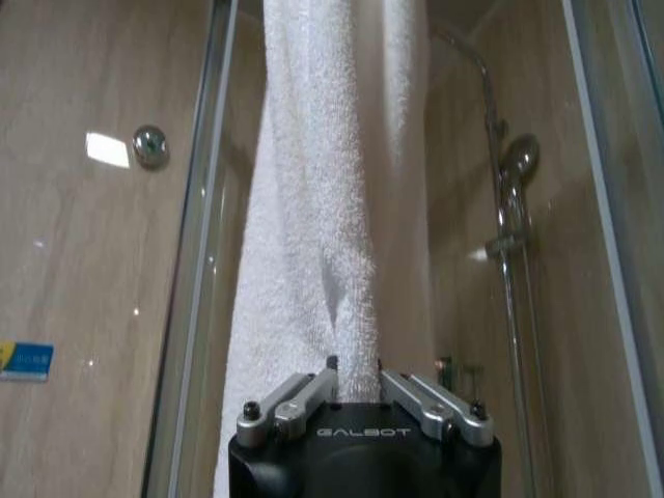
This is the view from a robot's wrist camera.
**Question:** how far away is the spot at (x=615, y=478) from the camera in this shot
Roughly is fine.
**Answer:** Maybe 26 in.

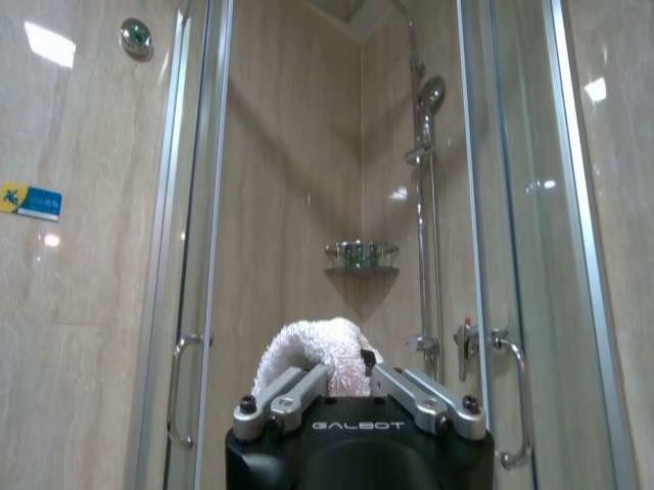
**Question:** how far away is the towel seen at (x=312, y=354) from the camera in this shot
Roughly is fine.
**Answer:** Maybe 7 in.

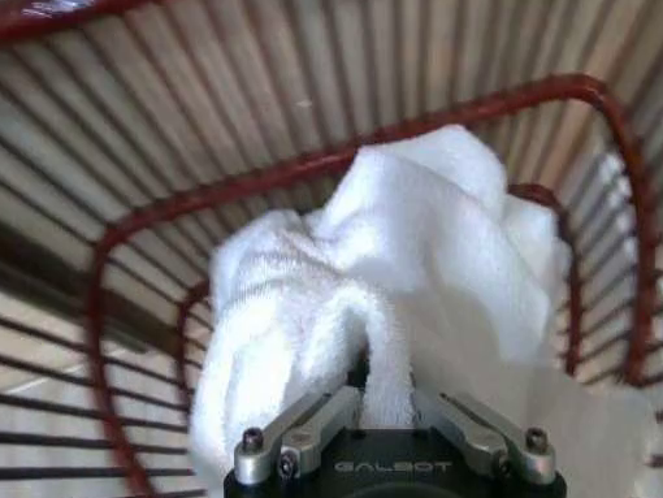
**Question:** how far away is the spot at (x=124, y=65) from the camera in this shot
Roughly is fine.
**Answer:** Maybe 9 in.

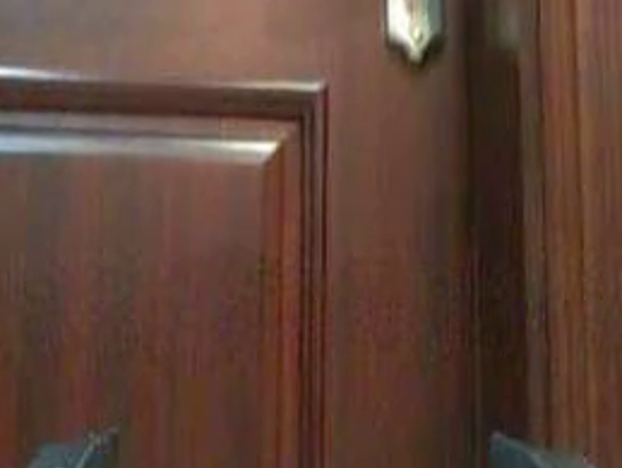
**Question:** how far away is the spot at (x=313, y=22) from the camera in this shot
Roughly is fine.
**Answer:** Maybe 23 in.

